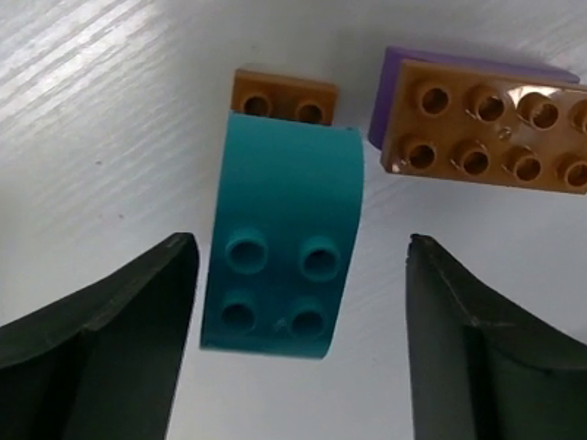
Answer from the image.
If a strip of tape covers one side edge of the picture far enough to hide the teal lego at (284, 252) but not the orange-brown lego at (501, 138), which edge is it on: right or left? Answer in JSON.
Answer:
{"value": "left"}
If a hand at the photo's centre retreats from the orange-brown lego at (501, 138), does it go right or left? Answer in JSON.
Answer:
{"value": "left"}
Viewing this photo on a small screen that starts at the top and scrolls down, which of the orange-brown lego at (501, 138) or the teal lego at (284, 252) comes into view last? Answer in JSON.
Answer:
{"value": "the teal lego"}
